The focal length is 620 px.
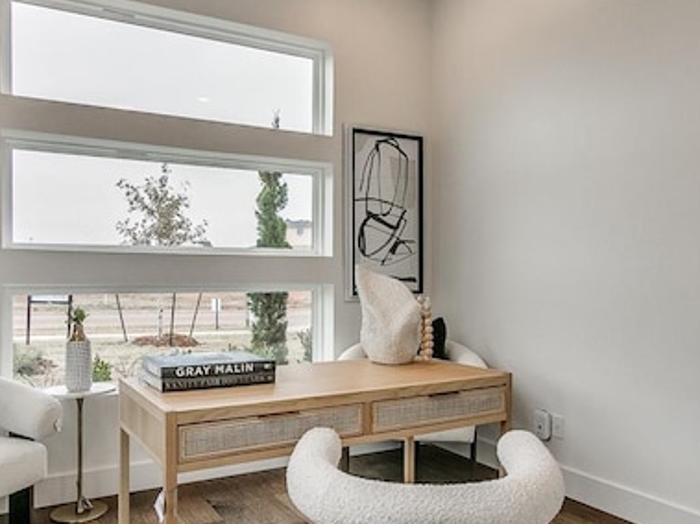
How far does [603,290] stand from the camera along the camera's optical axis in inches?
115

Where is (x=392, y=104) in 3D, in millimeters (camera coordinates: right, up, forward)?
(256, 962, 3886)

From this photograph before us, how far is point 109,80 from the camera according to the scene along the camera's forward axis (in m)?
3.16

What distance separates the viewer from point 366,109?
3.78 m

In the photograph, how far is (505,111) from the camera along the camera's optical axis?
349 centimetres

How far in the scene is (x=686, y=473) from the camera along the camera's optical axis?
258cm

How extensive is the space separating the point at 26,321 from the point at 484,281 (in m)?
2.43

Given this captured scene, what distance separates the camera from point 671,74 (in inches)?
106

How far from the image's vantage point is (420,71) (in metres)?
4.00

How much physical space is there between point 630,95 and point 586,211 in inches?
21.3

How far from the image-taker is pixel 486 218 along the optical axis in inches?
142

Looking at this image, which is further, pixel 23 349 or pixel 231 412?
pixel 23 349

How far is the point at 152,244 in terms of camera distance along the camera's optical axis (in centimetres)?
321

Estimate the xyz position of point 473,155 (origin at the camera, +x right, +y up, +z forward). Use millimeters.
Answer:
(719, 613, 3697)

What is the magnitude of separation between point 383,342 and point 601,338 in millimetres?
1327

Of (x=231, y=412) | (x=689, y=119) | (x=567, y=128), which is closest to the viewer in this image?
(x=231, y=412)

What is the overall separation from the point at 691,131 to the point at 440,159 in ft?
5.20

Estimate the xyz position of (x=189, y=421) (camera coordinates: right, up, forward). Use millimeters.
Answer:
(-385, -383, 1447)

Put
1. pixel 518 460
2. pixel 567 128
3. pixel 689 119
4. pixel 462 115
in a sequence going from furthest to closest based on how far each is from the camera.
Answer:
pixel 462 115, pixel 567 128, pixel 689 119, pixel 518 460

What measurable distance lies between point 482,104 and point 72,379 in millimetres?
2624

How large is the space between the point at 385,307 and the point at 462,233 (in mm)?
1711

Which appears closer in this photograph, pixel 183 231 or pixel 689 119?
pixel 689 119

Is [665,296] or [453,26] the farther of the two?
[453,26]
